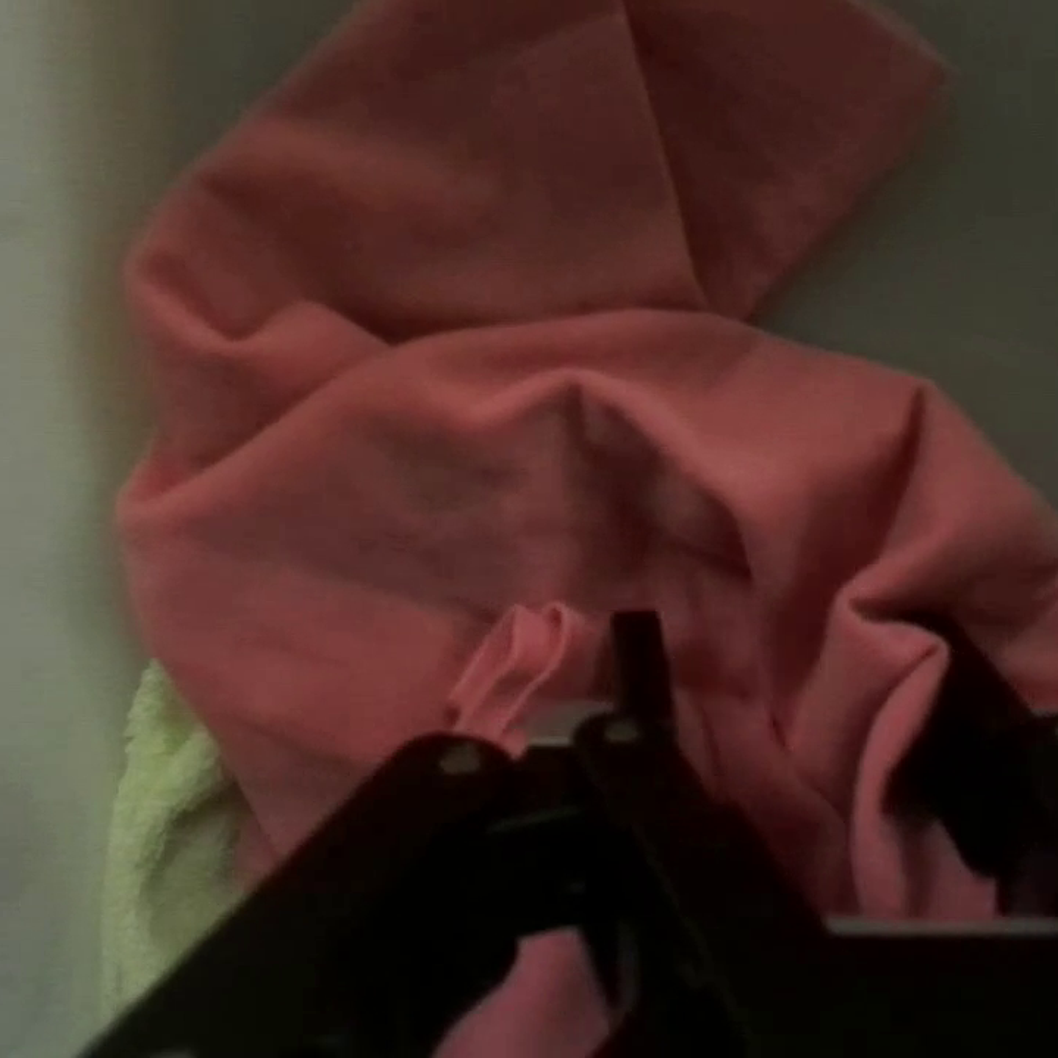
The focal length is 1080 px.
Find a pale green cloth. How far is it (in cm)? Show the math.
Location: (166, 836)
Edges: (108, 837), (239, 844)
Apparent size = √((239 - 108)² + (844 - 837)²) = 131 px
True size ≈ 2.3 cm
Distance = focal length × true size / apparent size = 1080 × 2.3 / 131 = 19.0 cm
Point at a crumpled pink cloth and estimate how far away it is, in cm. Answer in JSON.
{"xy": [468, 457], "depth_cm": 15.5}
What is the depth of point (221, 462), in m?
0.161
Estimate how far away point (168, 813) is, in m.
0.196
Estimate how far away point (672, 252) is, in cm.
15.4
